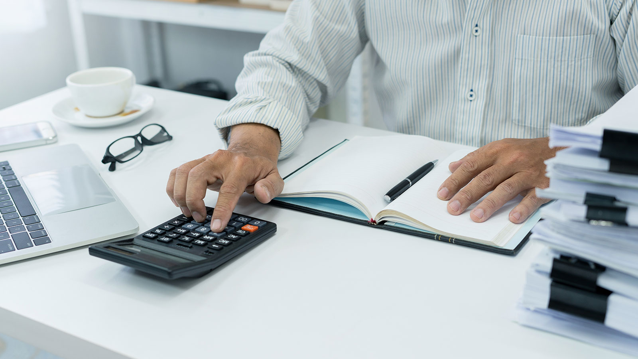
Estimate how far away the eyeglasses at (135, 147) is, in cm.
87.6
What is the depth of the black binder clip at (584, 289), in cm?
39.4
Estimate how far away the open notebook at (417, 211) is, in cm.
65.7
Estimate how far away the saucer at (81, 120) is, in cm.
100.6
